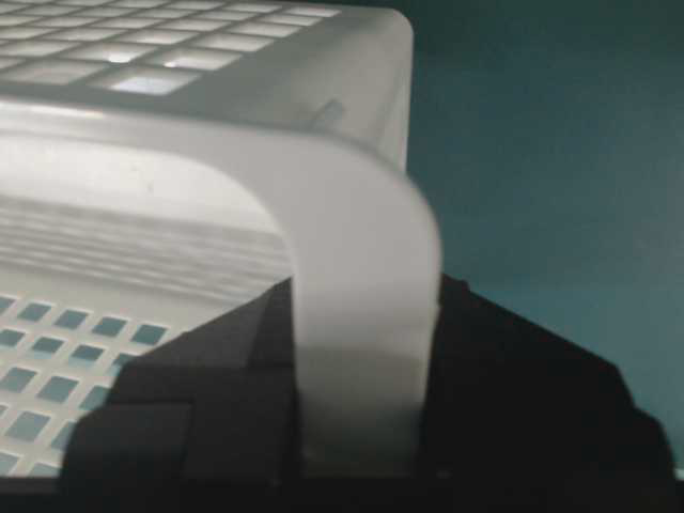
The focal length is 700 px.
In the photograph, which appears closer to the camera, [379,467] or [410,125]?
[379,467]

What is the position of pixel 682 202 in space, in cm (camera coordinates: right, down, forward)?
(10.0, -1.9, 20.1)

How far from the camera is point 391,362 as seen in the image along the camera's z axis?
3.66 inches

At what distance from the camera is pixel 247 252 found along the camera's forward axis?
0.229m

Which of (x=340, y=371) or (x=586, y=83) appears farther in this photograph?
(x=586, y=83)

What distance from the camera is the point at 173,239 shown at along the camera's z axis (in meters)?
0.233

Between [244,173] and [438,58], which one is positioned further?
[438,58]

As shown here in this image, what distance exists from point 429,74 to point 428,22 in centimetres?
1.4

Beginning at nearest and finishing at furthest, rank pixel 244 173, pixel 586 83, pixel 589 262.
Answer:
pixel 244 173 < pixel 586 83 < pixel 589 262

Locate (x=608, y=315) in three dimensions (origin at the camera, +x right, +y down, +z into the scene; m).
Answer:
(0.088, 0.016, 0.226)

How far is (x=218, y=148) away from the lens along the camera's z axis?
0.266 feet

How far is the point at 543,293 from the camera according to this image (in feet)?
0.747

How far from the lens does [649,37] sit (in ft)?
0.597

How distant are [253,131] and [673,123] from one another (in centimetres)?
15.3

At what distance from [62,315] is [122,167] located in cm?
5.7

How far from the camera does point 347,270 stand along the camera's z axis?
88mm

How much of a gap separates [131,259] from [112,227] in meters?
0.013

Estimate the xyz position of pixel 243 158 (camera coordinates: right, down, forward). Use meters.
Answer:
(-0.011, -0.013, 0.082)

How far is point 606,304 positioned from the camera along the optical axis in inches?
8.83

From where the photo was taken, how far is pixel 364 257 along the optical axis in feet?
0.284

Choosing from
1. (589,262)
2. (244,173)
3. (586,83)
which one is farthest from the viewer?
(589,262)

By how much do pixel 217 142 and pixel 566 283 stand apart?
0.169 metres
